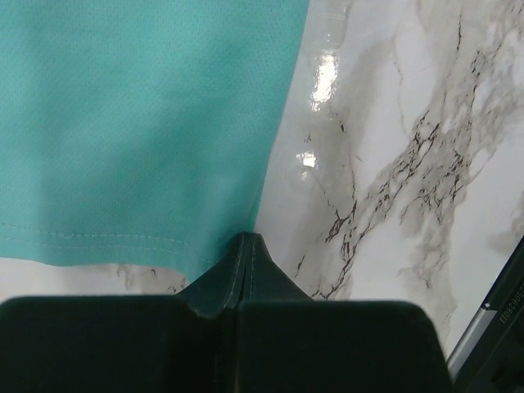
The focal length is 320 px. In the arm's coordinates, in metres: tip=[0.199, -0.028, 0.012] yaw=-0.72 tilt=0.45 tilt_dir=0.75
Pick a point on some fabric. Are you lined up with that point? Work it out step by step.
Fabric: at (141, 106)
Where the gripper would land: (250, 239)
Error right in the image ≈ -0.039 m
Error up in the image ≈ 0.061 m
Image right, in the arm's axes = (cos(yaw), sin(yaw)) = (cos(-0.72), sin(-0.72)) = (0.752, -0.659)
Image up, in the arm's axes = (-sin(yaw), cos(yaw)) = (0.659, 0.752)
Move = error right · image right + error up · image up = -0.039 · (0.752, -0.659) + 0.061 · (0.659, 0.752) = (0.011, 0.072) m
New position = tip + move = (0.199, -0.028) + (0.011, 0.072) = (0.210, 0.044) m
Distance to move = √(0.011² + 0.072²) = 0.073 m
Lined up (within 0.02 m)? 0.073 ≥ 0.02, so no
